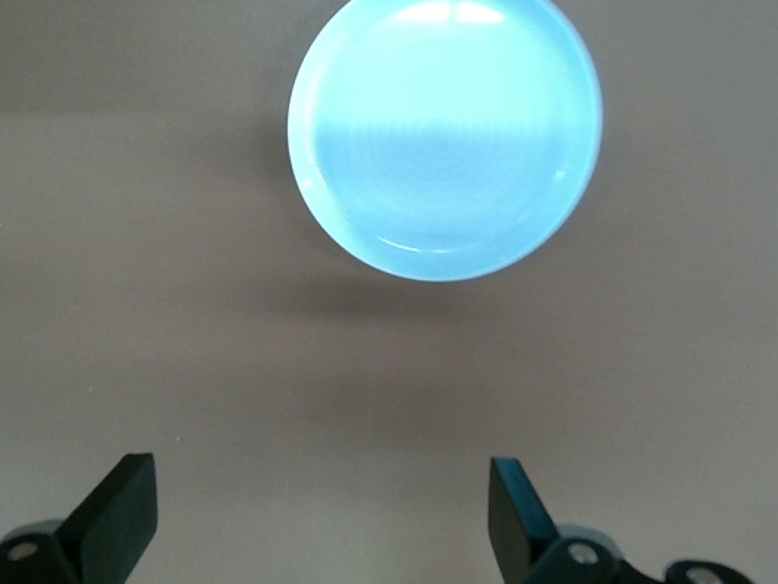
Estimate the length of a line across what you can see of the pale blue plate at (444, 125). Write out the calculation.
Physical size ≈ 18.6 cm
Edges: (288, 123), (602, 123)
Size in pixels = 602 - 288 = 314 px
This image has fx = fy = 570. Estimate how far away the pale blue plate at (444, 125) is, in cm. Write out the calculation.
Depth = focal length × physical size / size in pixels = 570 × 18.6 / 314 = 33.8 cm
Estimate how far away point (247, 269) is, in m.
0.393
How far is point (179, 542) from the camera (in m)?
0.486
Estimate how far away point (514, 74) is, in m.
0.336
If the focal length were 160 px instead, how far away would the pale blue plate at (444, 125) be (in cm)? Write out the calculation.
Depth = focal length × physical size / size in pixels = 160 × 18.6 / 314 = 9.5 cm
